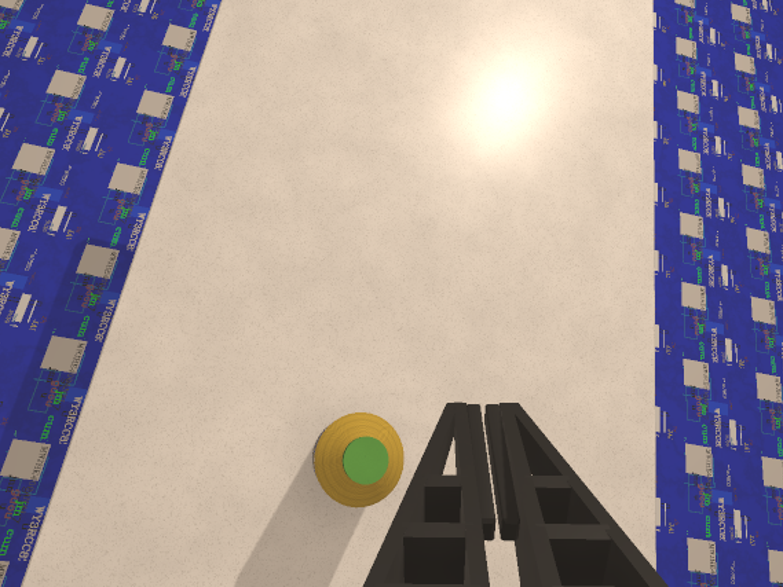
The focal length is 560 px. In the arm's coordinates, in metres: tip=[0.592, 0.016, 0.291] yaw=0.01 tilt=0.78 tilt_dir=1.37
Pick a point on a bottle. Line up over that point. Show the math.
Bottle: pixel (358, 459)
Spot straight below the gripper: (347, 436)
Offset right in the picture ≈ 0.007 m
Offset up in the picture ≈ -0.015 m
Picture right, in the arm's axes = (cos(yaw), sin(yaw)) = (cos(0.01), sin(0.01)) = (1.000, 0.010)
Picture up, in the arm's axes = (-sin(yaw), cos(yaw)) = (-0.010, 1.000)
Move = offset right · picture right + offset up · picture up = 0.007 · (1.000, 0.010) + (-0.015) · (-0.010, 1.000) = (0.007, -0.015) m
Target = tip + move = (0.592, 0.016) + (0.007, -0.015) = (0.599, 0.001) m
Distance to move = √(0.007² + (-0.015)²) = 0.017 m
Lined up before moving (within 0.02 m)? 0.017 < 0.02, so yes
